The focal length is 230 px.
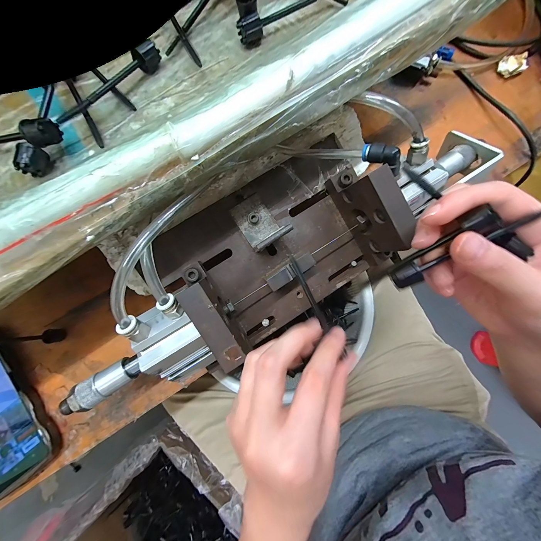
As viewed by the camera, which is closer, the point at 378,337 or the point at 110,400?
the point at 110,400

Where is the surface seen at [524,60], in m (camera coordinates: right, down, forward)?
(0.359, -0.296, 0.325)

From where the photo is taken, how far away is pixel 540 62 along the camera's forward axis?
0.33 metres

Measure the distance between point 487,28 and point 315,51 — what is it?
42.1cm

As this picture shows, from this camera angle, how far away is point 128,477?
1.533ft

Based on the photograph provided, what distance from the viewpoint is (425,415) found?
312 millimetres

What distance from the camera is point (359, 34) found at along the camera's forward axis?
0.16 meters

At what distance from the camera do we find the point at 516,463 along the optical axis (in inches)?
7.35

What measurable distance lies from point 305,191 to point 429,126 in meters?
0.23

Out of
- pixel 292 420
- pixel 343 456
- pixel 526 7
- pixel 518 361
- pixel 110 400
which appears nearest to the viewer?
pixel 292 420

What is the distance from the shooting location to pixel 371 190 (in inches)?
7.35

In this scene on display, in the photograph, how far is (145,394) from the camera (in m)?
0.25

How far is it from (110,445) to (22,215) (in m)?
1.20

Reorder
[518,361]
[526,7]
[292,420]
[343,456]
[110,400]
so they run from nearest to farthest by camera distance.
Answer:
1. [292,420]
2. [518,361]
3. [110,400]
4. [343,456]
5. [526,7]

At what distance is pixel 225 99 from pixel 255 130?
0.084 feet

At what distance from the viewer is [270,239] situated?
193mm

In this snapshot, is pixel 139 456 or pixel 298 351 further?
pixel 139 456

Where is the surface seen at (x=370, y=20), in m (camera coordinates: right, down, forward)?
(0.070, -0.175, 0.161)

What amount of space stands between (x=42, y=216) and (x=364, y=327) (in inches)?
18.02

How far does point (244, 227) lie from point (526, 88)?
0.46 metres

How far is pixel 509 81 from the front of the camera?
0.33 meters

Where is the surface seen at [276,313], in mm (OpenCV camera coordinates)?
(7, 46, 249)

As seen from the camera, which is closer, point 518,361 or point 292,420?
point 292,420
